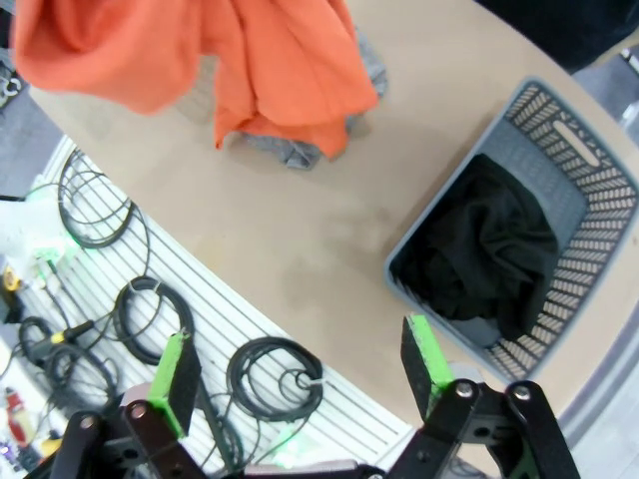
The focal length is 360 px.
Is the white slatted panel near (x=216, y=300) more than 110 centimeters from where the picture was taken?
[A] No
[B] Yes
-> A
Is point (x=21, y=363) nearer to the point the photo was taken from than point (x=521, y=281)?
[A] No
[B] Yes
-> A
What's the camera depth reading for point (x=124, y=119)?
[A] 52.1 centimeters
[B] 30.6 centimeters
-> A
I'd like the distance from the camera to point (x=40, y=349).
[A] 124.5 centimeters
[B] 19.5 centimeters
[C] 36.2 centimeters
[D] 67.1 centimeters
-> D
